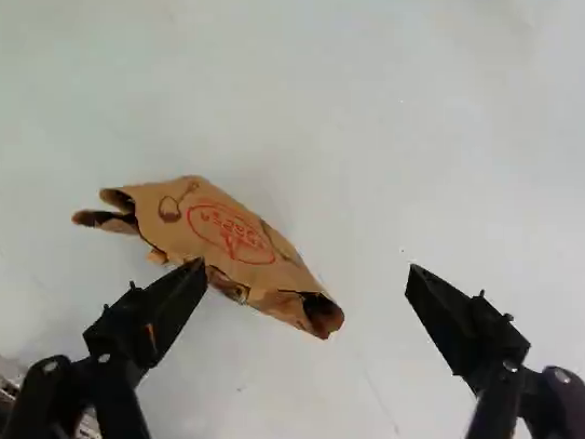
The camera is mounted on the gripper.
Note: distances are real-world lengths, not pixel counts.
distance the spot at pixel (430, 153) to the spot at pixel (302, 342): 0.718 meters.
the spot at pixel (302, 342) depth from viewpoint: 0.717 meters.
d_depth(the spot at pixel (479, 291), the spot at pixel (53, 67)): 0.230 meters.
